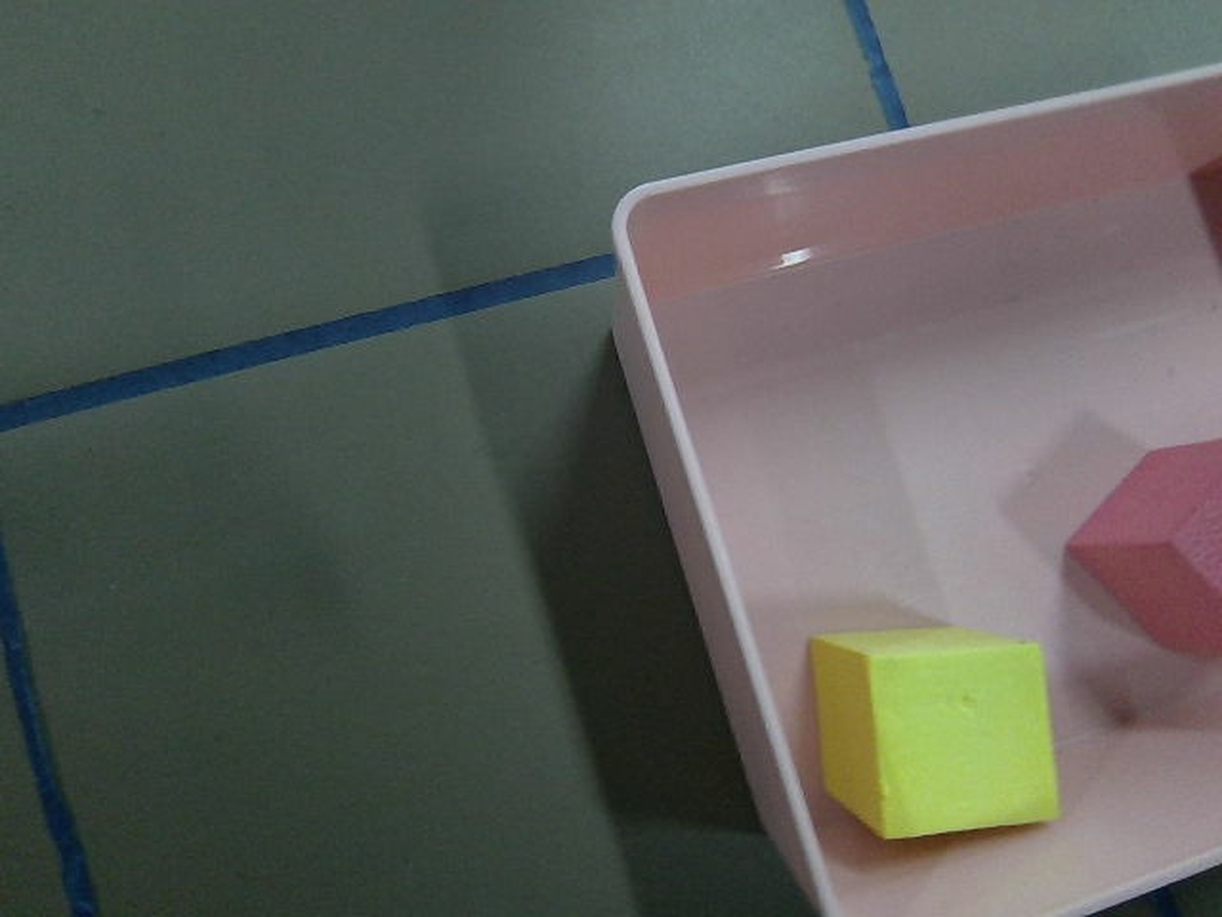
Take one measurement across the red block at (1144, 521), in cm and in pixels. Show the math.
Actual span: about 7.2 cm
Endpoints: (1144, 457), (1144, 627)
Apparent span = 627 - 457 = 170 px
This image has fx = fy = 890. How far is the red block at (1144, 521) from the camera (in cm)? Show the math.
Depth = focal length * actual span / apparent span = 890 * 7.2 / 170 = 37.7 cm
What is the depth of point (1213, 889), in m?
0.376
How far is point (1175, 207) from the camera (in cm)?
39.4
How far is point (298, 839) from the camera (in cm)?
33.1
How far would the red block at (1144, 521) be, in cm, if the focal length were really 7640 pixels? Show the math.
Depth = focal length * actual span / apparent span = 7640 * 7.2 / 170 = 323.6 cm
